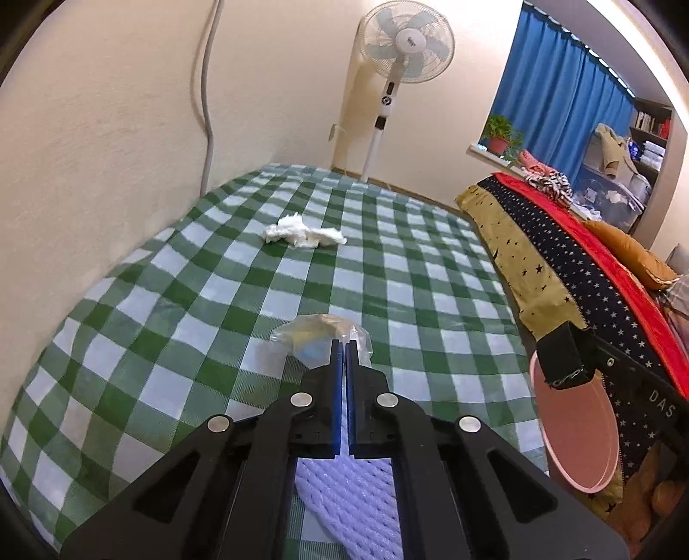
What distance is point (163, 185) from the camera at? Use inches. about 9.7in
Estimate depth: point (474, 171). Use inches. about 54.9in
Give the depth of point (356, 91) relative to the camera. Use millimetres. about 1205mm
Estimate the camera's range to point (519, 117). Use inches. about 60.1in
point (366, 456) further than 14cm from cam no
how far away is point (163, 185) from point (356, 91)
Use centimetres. about 137.7cm
